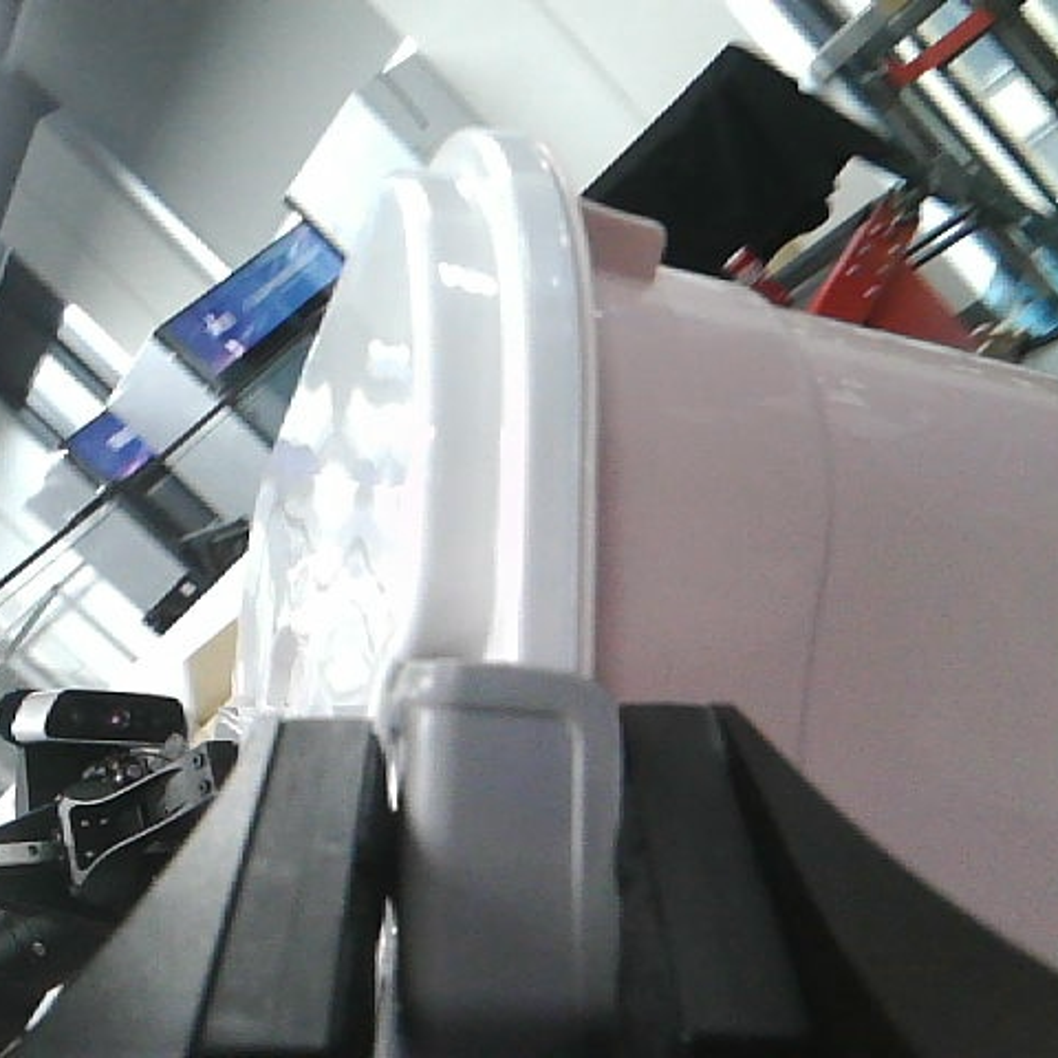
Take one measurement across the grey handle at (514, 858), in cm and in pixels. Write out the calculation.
Real size ≈ 1.8 cm
Edge pixels: (399, 858), (615, 859)
Size in pixels = sqrt((615 - 399)^2 + (859 - 858)^2) = 216 px
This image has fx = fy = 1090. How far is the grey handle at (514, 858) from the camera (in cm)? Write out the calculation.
Distance = focal length * real size / size in pixels = 1090 * 1.8 / 216 = 9.1 cm
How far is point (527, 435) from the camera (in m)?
0.114
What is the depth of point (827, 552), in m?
0.139
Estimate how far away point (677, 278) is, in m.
0.182
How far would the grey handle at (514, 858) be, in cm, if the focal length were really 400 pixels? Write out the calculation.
Distance = focal length * real size / size in pixels = 400 * 1.8 / 216 = 3.3 cm
